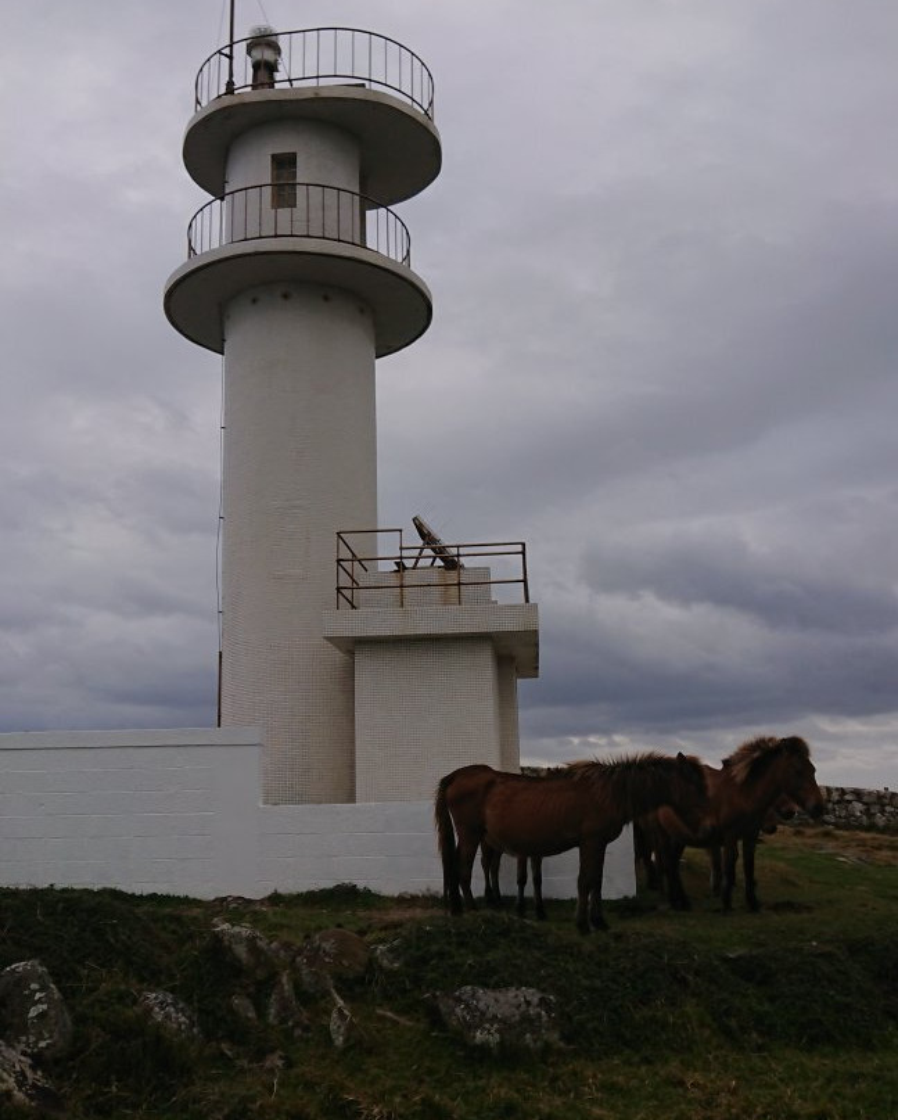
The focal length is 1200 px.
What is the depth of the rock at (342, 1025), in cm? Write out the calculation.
Endpoints: (344, 1003), (337, 1048)
Physical size ≈ 33.5 cm
Apparent size = √((344 − 337)² + (1048 − 1003)²) = 46 px
Depth = focal length × physical size / apparent size = 1200 × 33.5 / 46 = 873.9 cm
